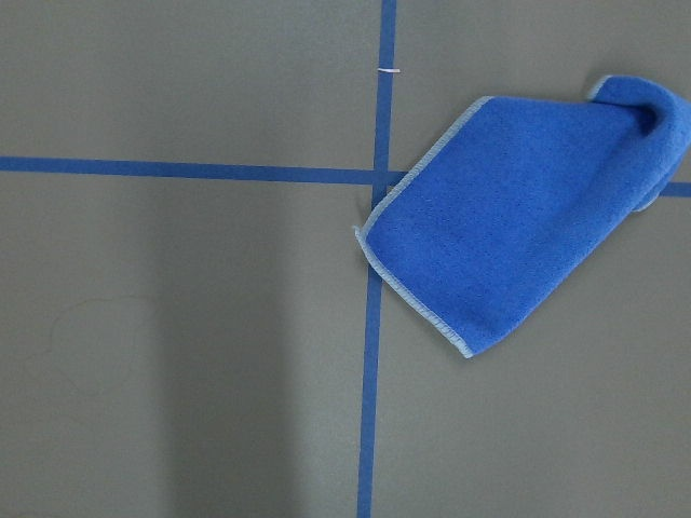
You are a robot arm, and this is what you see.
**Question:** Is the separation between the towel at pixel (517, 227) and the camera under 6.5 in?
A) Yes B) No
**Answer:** B) No

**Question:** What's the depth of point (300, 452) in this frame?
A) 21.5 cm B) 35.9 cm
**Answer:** B) 35.9 cm

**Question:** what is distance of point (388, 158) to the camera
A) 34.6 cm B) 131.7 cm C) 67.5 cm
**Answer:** A) 34.6 cm

